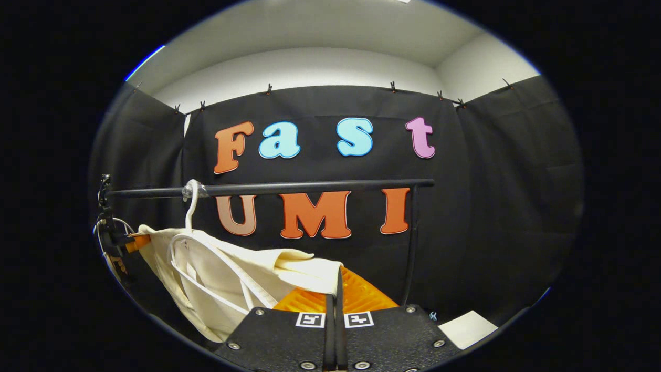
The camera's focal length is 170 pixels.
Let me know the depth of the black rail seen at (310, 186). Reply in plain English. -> Relative to the camera, the black rail seen at (310, 186) sits at a depth of 266 mm.
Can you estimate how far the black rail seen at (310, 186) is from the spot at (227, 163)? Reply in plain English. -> In the real scene, the spot at (227, 163) and the black rail seen at (310, 186) are separated by 884 mm, point to point.
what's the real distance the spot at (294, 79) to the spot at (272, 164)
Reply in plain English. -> A string stretched from the spot at (294, 79) to the spot at (272, 164) would measure 760 mm.
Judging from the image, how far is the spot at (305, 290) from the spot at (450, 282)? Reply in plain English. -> Taking depth into account, the spot at (305, 290) and the spot at (450, 282) are 1380 mm apart.
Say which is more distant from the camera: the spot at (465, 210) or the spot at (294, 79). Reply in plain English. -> When the spot at (465, 210) and the spot at (294, 79) are compared by camera distance, the farther is the spot at (294, 79).
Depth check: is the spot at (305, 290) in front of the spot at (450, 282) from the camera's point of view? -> Yes.
